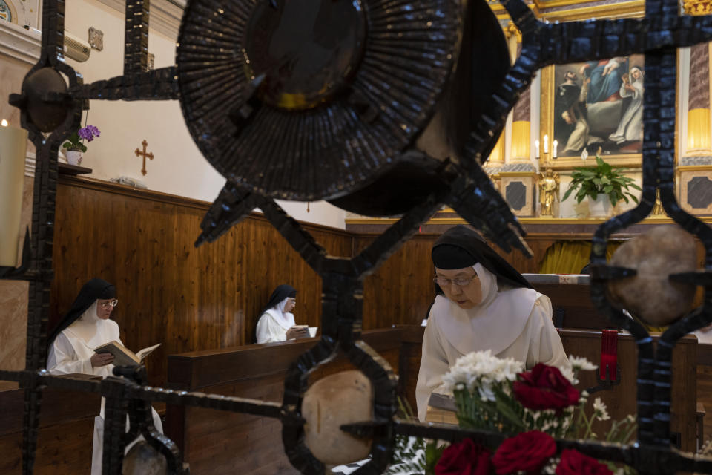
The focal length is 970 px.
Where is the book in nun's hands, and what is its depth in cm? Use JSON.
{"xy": [124, 353], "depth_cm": 412.4}
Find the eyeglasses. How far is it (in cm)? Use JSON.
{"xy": [455, 281], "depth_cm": 328.8}
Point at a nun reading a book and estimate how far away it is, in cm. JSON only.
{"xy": [480, 313], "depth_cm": 336.4}
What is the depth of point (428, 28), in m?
1.845
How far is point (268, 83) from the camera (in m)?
1.900
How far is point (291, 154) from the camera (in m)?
1.898
